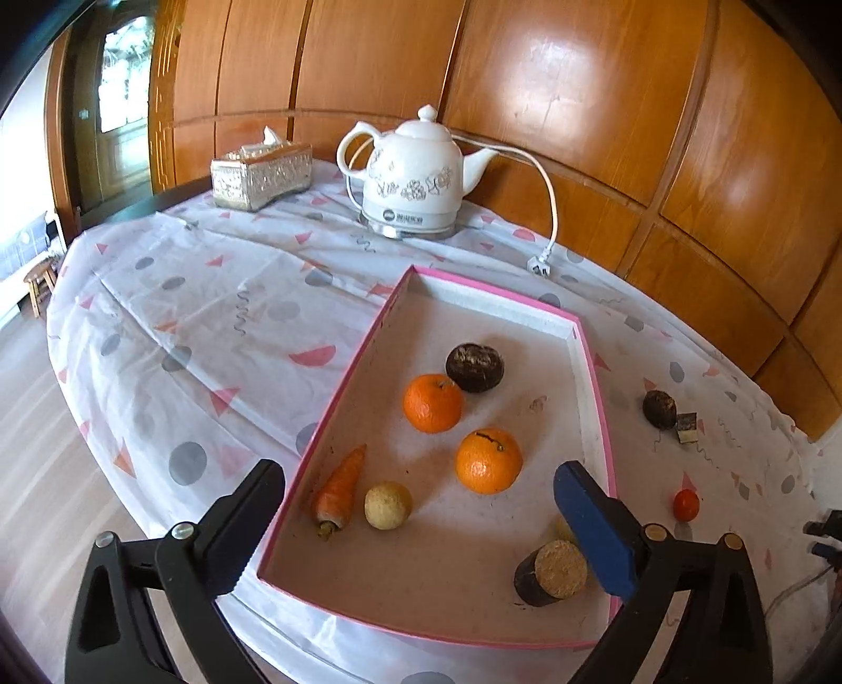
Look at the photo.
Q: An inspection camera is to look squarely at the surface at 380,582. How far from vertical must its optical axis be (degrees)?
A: 1
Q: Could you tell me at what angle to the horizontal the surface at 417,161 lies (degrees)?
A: 63
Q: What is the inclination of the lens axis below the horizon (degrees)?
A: 41
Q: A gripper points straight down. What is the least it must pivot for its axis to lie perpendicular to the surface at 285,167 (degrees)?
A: 88
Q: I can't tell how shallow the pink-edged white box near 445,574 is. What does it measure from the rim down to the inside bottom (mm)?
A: 25
